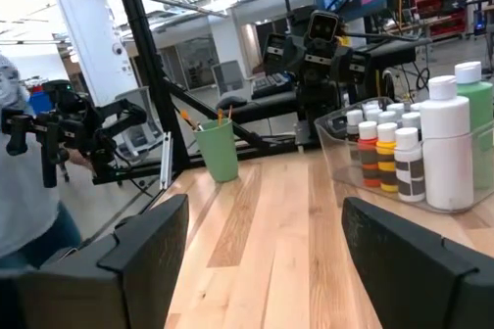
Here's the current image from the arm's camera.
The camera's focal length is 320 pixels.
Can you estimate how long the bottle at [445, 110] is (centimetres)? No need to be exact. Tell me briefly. 16 cm or so.
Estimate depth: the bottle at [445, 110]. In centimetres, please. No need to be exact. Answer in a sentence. Its depth is about 36 cm.
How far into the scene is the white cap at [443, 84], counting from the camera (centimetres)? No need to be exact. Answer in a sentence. It's 36 cm away.
